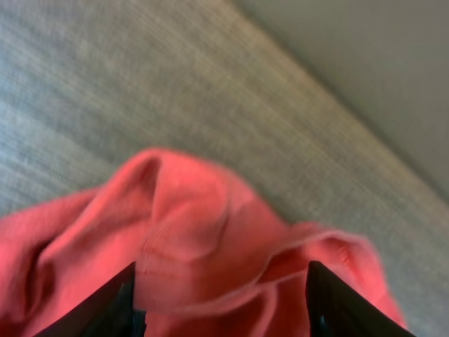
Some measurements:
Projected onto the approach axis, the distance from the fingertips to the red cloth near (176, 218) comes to 1.3 centimeters.
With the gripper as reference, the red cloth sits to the left.
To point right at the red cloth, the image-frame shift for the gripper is up.
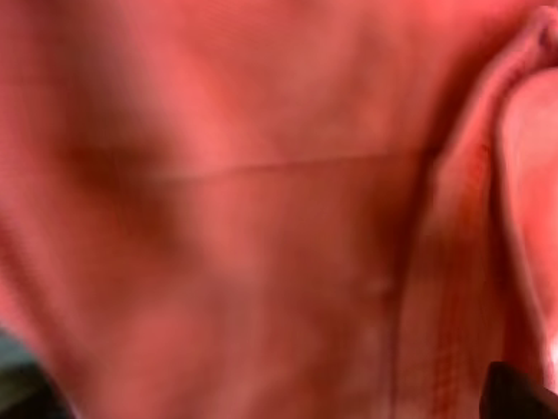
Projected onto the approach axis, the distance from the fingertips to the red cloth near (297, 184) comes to 3.0 centimeters.
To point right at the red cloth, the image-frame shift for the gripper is up.
